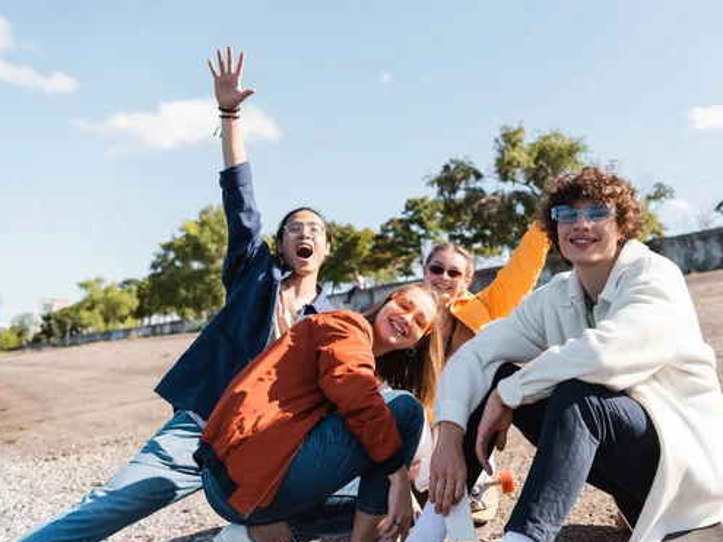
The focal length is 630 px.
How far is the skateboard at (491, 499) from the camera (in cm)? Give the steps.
Edges: (512, 471), (472, 520)
Actual size: about 32.1 cm
Size in the image = sqrt((512 - 472)^2 + (520 - 471)^2) = 63 px
Depth = focal length * actual size / size in the image = 630 * 32.1 / 63 = 321.0 cm
